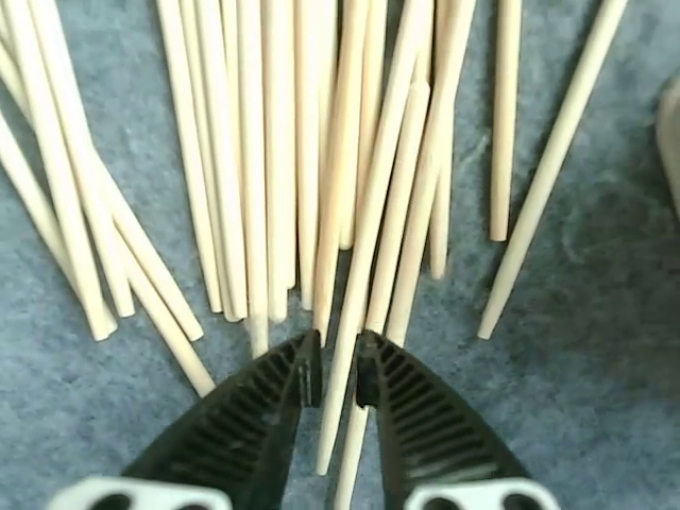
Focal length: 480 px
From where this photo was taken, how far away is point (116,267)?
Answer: Looks like 13.4 cm.
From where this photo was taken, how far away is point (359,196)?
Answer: Looks like 13.7 cm.
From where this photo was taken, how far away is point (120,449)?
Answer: Looks like 16.2 cm.
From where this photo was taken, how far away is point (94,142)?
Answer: Looks like 13.4 cm.
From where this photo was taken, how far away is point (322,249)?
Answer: Looks like 13.9 cm.
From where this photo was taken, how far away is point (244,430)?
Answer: Looks like 9.0 cm.
